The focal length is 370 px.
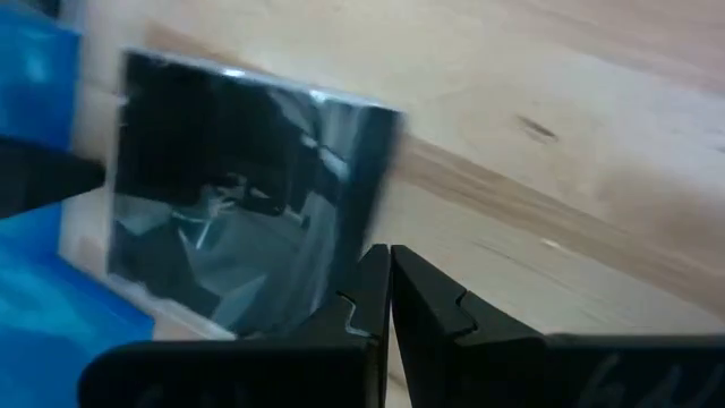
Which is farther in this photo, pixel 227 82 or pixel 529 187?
pixel 227 82

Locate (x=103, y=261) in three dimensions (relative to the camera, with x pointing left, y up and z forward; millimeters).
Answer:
(150, -34, 214)

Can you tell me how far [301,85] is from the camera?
5.88 inches

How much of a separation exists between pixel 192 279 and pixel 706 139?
210 mm

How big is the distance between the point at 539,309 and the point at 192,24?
186mm

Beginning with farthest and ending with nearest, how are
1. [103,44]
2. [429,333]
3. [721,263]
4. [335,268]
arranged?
[103,44], [335,268], [721,263], [429,333]

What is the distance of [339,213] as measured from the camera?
148 mm

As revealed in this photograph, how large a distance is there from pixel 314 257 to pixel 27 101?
19.9 cm

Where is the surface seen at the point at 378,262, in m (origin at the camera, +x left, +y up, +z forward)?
(-0.005, -0.014, 0.090)

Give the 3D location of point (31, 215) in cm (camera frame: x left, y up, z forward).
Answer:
(20.1, -0.8, 22.3)

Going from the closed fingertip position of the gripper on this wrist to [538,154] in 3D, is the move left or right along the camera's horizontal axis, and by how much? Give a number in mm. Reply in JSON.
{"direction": "right", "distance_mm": 48}

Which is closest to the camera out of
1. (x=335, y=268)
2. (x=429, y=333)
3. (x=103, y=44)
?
(x=429, y=333)

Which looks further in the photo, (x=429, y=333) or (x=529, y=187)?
(x=529, y=187)

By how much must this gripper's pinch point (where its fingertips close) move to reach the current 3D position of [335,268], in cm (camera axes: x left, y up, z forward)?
(2.1, -0.8, 4.4)

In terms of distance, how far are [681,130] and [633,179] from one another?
1.8cm

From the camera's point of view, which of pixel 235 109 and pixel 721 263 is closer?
pixel 721 263

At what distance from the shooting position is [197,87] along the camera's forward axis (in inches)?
6.66

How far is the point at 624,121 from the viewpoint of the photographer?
110mm

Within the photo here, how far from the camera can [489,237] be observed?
13.0 cm

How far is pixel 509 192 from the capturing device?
0.411 ft

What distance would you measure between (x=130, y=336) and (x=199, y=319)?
0.05 metres

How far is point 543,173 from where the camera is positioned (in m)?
0.12

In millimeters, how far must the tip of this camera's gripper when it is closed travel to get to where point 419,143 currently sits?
49

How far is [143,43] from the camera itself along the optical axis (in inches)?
7.04

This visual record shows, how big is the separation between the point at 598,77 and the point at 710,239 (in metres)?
0.06

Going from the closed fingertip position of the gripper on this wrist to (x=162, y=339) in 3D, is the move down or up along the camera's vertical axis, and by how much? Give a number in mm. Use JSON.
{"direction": "down", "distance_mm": 57}

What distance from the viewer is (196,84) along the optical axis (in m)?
0.17
